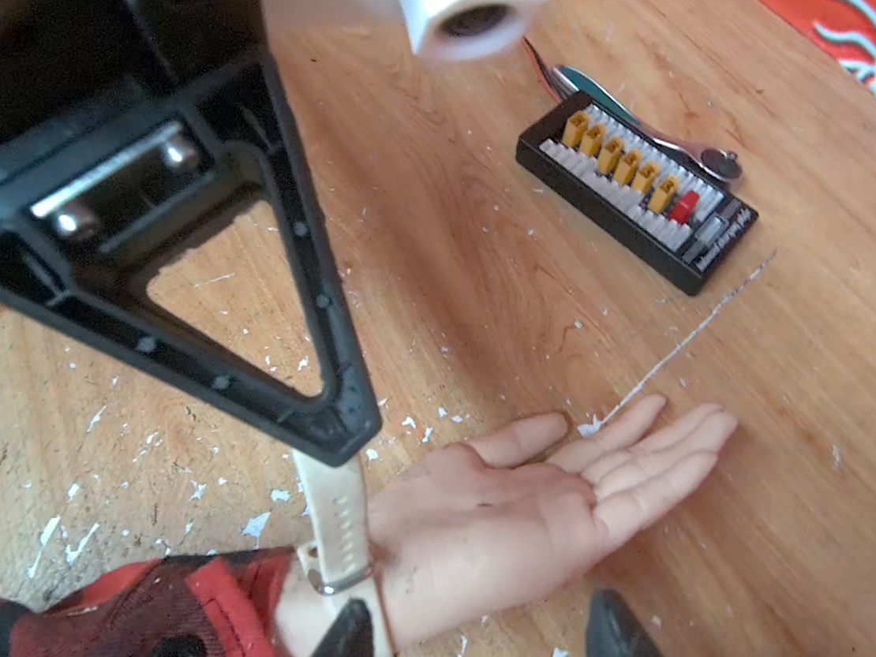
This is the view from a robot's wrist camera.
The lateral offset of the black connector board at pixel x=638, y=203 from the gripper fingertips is 9.3 centimeters right.
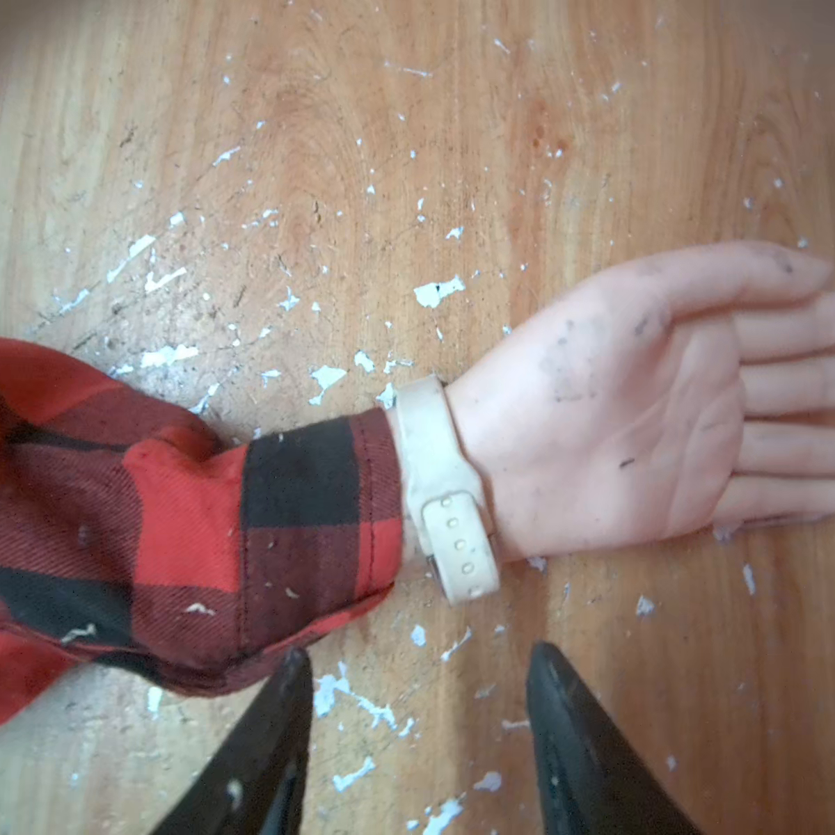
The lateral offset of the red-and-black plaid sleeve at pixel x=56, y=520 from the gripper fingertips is 8.8 centimeters left.
